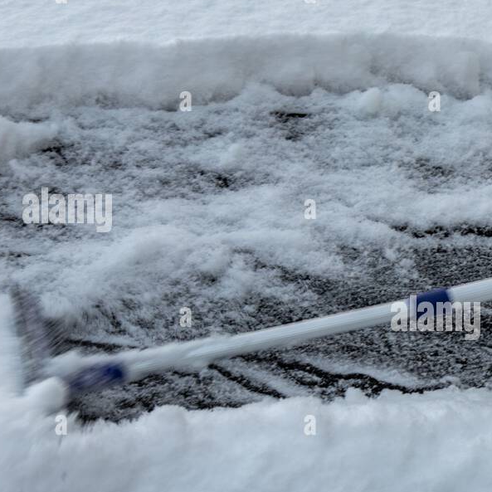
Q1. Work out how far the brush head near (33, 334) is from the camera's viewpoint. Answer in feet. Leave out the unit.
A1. 5.0

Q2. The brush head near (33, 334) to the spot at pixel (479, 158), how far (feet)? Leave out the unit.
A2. 1.9

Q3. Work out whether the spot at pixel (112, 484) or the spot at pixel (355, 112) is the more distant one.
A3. spot at pixel (355, 112)

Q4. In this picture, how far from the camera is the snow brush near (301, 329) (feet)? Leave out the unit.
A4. 5.1

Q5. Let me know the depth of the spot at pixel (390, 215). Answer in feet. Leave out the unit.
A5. 5.6

